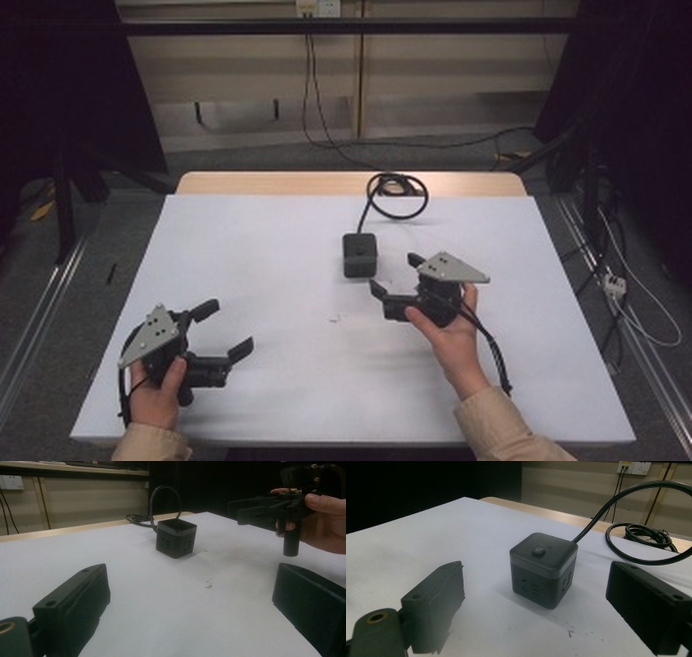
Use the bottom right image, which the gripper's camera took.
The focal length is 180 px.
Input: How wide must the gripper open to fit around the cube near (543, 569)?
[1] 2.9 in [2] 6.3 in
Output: 1
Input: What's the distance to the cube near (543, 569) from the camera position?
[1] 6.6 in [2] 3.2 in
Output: 1
